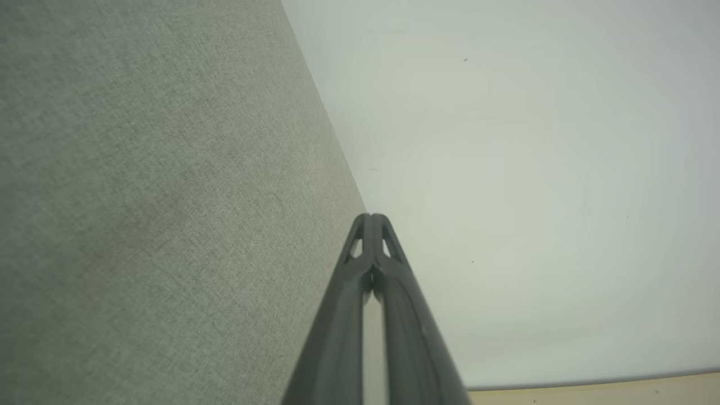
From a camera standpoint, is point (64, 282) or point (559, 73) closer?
point (64, 282)

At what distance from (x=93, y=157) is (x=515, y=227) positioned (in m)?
0.808

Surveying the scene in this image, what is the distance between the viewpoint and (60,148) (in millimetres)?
104

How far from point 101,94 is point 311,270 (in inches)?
7.48

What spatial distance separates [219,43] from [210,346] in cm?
21.1

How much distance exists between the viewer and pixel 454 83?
0.547 metres

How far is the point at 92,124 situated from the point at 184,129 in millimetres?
47

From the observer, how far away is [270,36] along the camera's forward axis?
0.290 m

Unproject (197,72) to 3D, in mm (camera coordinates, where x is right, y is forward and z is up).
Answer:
(-107, 174, 93)

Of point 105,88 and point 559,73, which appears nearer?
point 105,88

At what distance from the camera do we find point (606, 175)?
22.89 inches

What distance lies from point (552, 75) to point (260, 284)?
24.86 inches

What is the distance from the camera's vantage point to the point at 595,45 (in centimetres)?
46.2

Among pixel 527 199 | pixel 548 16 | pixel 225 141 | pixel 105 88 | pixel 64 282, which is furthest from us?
pixel 527 199

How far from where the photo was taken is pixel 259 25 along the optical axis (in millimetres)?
270

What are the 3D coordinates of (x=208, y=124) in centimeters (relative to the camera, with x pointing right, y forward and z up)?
(-9.9, 17.6, 5.9)

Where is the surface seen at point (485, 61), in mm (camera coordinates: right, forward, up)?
(240, 521, 299)

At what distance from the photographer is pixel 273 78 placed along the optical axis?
27.2 centimetres

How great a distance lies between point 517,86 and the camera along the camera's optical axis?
538mm

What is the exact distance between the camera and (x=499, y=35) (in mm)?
495

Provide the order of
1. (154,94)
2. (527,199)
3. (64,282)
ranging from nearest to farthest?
1. (64,282)
2. (154,94)
3. (527,199)

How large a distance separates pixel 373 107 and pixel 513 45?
0.286m
